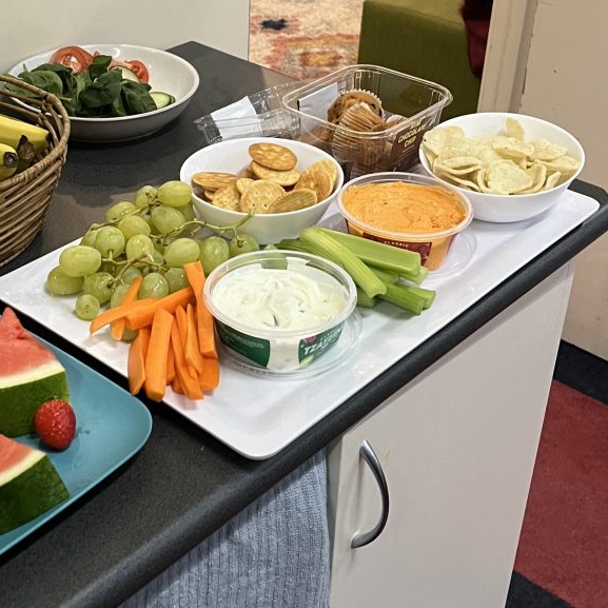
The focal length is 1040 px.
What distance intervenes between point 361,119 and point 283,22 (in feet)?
9.63

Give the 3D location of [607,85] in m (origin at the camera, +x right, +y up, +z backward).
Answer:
(0.62, 0.45, -2.19)

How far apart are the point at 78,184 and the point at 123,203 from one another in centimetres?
17

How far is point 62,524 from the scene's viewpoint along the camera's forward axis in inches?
29.3

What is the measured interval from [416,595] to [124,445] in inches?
21.4

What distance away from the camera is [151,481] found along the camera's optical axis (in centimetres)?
78

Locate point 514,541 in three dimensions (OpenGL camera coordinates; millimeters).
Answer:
(286, -323, -1434)

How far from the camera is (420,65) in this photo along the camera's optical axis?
9.51 ft

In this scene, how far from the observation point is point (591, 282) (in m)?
2.40

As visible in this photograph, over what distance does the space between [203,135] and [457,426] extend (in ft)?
1.60

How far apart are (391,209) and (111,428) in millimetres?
397

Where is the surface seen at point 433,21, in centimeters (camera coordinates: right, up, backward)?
(34, 75, -281)

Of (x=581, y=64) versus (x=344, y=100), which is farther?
(x=581, y=64)

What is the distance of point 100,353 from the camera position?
889mm

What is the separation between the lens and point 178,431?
2.75ft

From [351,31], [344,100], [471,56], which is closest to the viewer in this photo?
[344,100]

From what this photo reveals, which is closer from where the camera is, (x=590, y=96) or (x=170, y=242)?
(x=170, y=242)

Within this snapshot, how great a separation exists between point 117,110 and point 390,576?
0.62 m

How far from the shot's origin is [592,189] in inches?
47.9

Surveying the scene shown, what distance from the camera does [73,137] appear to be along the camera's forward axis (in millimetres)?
1246

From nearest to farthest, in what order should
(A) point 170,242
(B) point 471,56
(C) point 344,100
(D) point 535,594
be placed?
(A) point 170,242
(C) point 344,100
(D) point 535,594
(B) point 471,56

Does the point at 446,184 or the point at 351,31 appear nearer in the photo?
the point at 446,184

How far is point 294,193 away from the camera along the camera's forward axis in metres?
1.04
